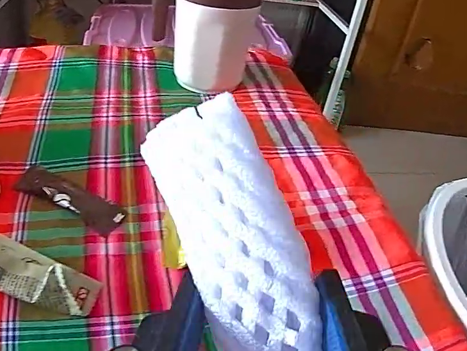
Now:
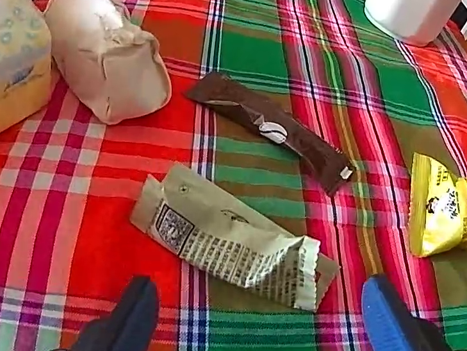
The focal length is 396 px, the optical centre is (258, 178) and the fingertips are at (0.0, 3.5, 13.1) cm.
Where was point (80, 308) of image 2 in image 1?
out of view
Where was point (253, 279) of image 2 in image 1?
[35, 296]
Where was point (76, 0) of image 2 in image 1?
out of view
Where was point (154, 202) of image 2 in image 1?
out of view
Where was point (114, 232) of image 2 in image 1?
out of view
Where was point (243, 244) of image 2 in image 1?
[31, 276]
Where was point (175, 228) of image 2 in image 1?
out of view
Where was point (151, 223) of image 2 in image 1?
out of view
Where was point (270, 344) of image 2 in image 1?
[57, 339]
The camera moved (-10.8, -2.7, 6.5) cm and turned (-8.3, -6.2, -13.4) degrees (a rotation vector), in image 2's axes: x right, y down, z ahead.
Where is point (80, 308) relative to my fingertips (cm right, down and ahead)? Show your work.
Same point in image 1: out of view, so can't triangulate
Depth ≈ 12.4 cm
Right of the camera ≈ -6.3 cm
Down from the camera ≈ 4.6 cm
Offset = (right, down, depth) − fingertips = (-6.3, 4.6, 12.4) − (0.0, 3.5, 13.1) = (-6.3, 1.1, -0.7) cm
Between the fingers? no
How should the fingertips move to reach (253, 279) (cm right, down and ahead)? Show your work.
Same point in image 1: (35, 296)
Lens distortion: too large to triangulate
Depth ≈ 13.8 cm
Right of the camera = (x − centre x) × depth ÷ focal length = (253 − 258) × 13.8 ÷ 396 = -0.2 cm
Down from the camera = (y − centre y) × depth ÷ focal length = (279 − 178) × 13.8 ÷ 396 = 3.5 cm
Offset = (right, down, depth) − fingertips = (-0.2, 3.5, 13.8) − (0.0, 3.5, 13.1) = (-0.2, 0.0, 0.7) cm
Between the fingers? maybe
